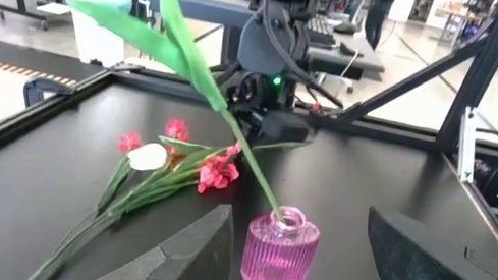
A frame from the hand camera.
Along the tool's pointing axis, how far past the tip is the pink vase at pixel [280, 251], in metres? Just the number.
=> 0.159
